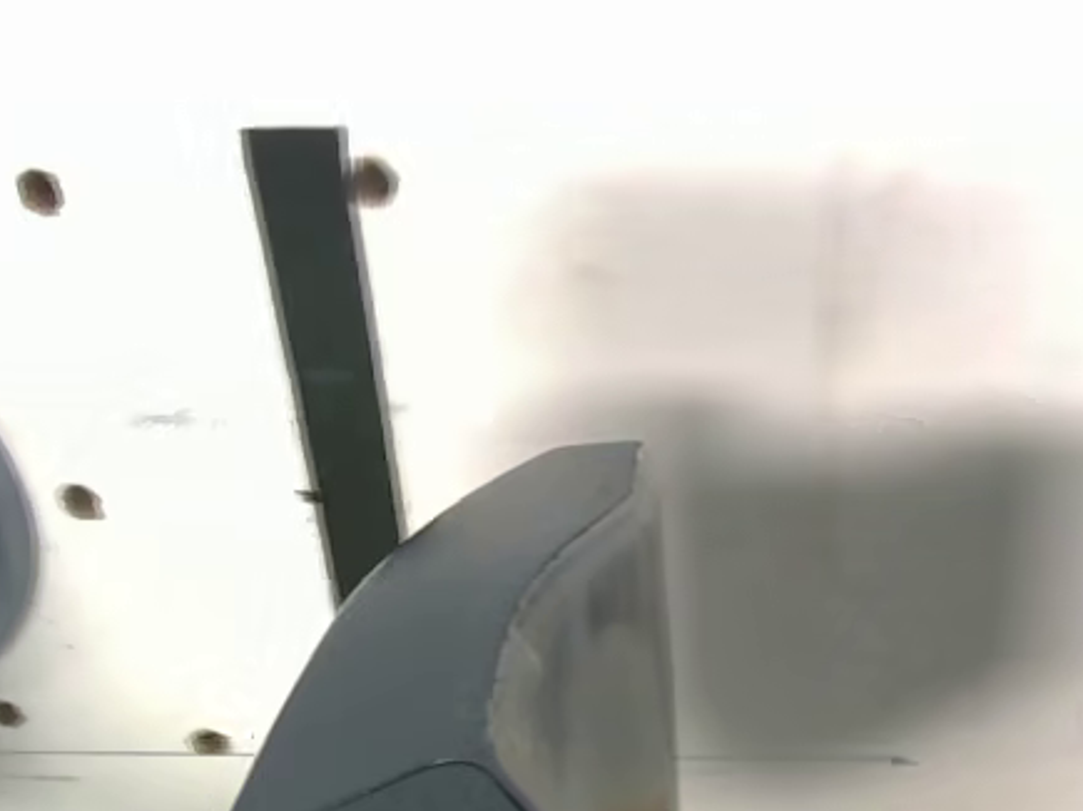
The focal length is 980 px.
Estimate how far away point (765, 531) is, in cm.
21.9
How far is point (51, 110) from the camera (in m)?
0.178
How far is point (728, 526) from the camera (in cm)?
21.8
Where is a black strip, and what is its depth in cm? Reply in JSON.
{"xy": [295, 165], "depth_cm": 18.2}
